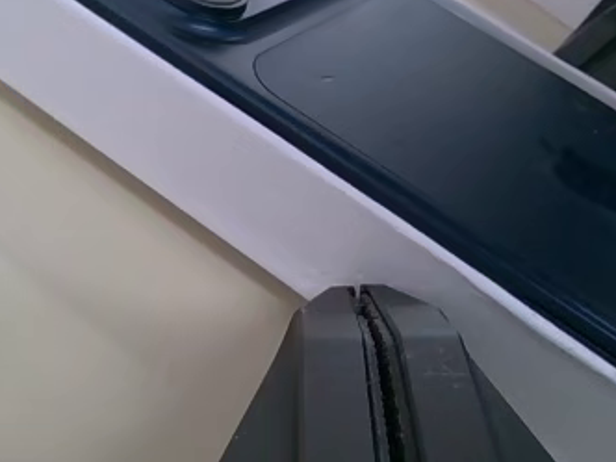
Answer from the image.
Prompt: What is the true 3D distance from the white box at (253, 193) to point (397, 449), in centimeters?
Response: About 4.8 centimeters.

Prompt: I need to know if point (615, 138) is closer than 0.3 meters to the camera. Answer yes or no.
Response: yes

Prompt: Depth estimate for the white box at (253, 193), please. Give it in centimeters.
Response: Estimated at 10.3 centimeters.

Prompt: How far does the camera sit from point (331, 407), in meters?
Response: I'd say 0.067 meters.

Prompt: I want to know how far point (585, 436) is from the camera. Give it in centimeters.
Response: Close to 9.4 centimeters.

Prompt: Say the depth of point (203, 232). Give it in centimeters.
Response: 12.5 centimeters, roughly.

